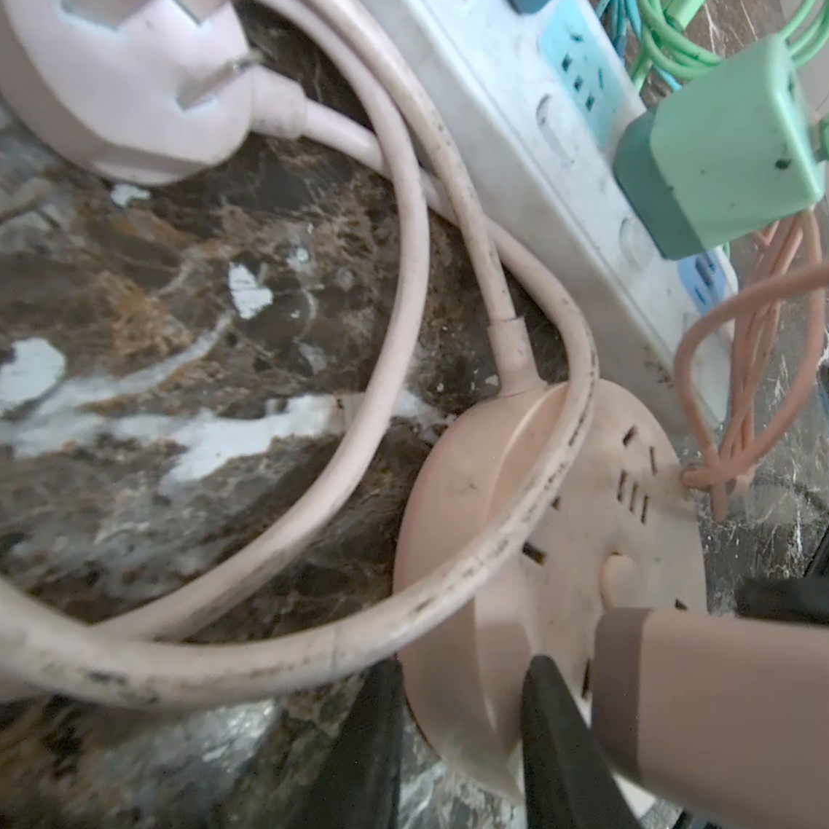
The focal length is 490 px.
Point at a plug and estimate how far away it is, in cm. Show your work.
Position in the image: (720, 168)
Opposite edges: (688, 83), (755, 229)
Size in pixels = √((755 - 688)² + (229 - 83)²) = 161 px
Real size ≈ 4.3 cm
Distance from the camera = focal length × real size / size in pixels = 490 × 4.3 / 161 = 13.1 cm
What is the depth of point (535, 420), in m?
0.110
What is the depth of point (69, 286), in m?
0.081
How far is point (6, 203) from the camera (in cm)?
7.7
